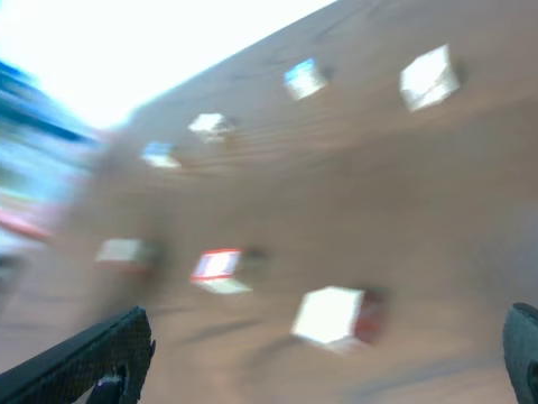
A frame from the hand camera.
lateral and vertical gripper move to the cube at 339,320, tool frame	Right by 1.0 centimeters, then down by 9.1 centimeters.
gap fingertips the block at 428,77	27.3 centimeters.
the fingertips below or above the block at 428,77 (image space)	Below.
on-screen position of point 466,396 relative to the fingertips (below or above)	Below.
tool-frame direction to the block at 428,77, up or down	Up.
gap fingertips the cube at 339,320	13.8 centimeters.
